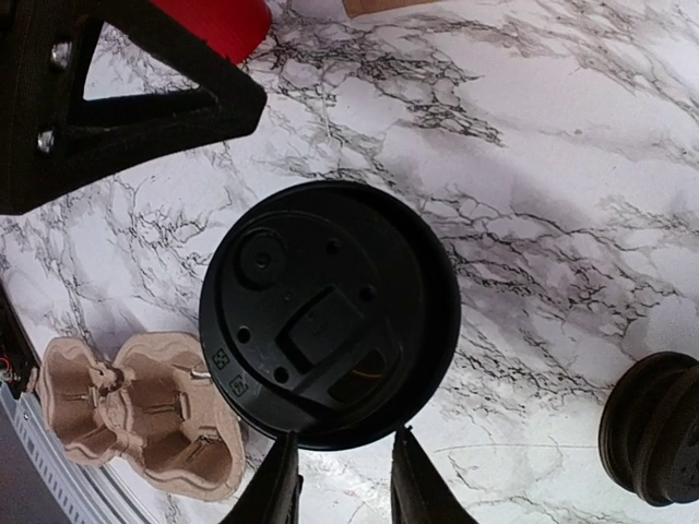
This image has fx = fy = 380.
(1) For a straight-on approach to the lid, what lateral and vertical repositioning does the gripper need first?
Solution: left by 0 cm, up by 3 cm
(2) Compared with the jaws, is the red cup on the left or the right?
Solution: left
(3) in gripper-cam coordinates, is the red cup an up move or a down move?
Solution: up
(4) Along the approach direction, how far must the gripper still advance to reach the red cup?
Solution: approx. 26 cm
